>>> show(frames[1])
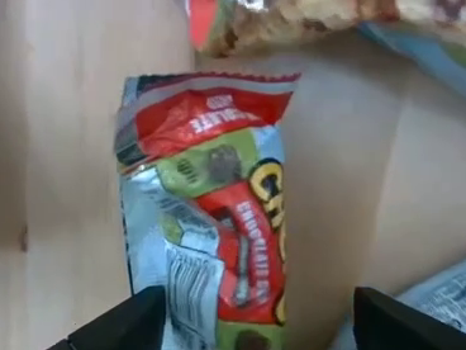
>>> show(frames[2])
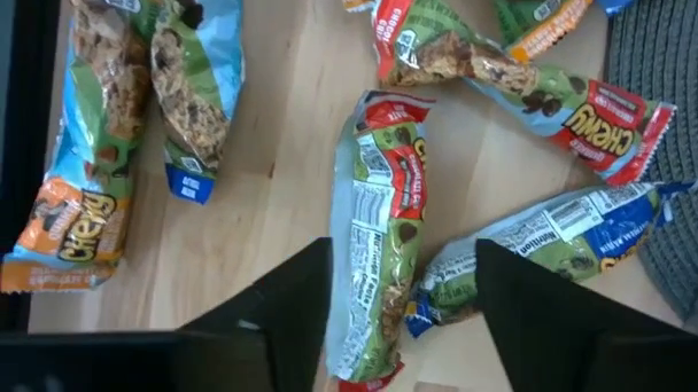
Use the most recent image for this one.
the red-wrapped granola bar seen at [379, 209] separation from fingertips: 4.0 centimeters
